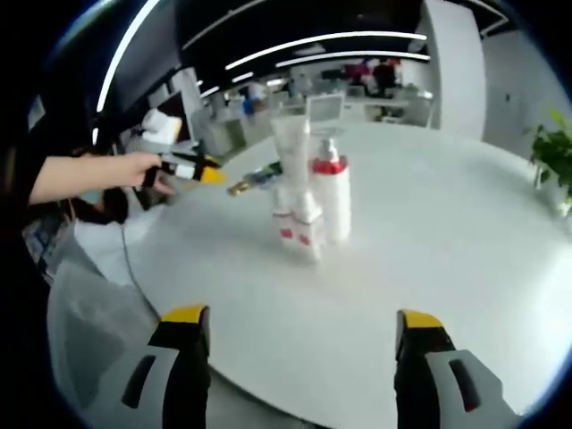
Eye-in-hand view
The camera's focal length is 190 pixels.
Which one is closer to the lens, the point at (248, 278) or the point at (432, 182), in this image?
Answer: point at (248, 278)
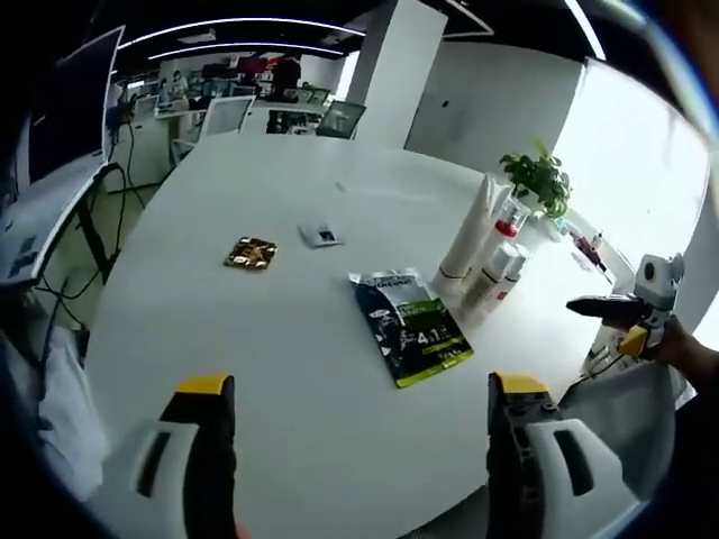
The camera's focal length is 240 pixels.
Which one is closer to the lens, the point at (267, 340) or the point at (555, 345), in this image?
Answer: point at (267, 340)
